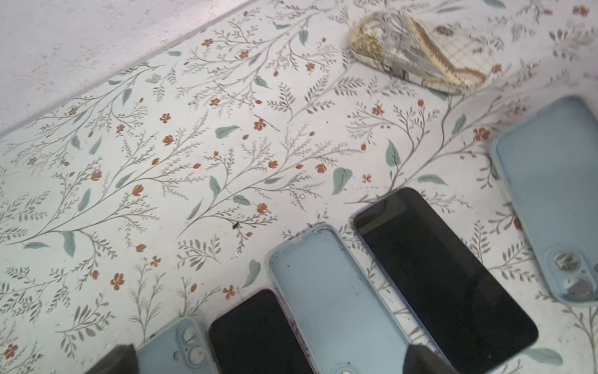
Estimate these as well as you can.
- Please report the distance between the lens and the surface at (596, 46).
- I'd estimate 13.6in.
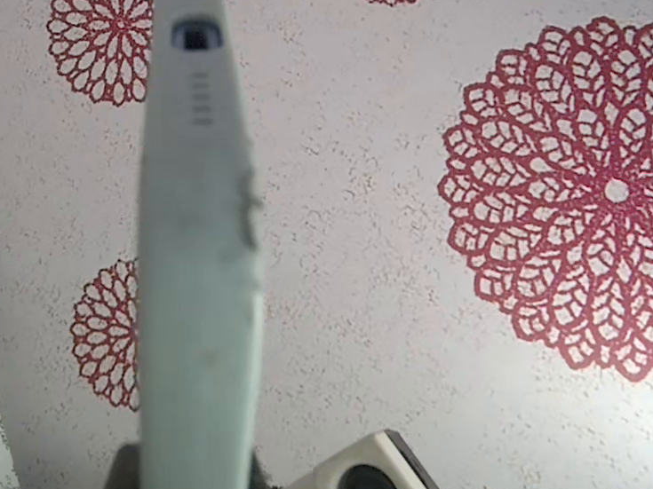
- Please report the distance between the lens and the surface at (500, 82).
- I'd estimate 29.6in.
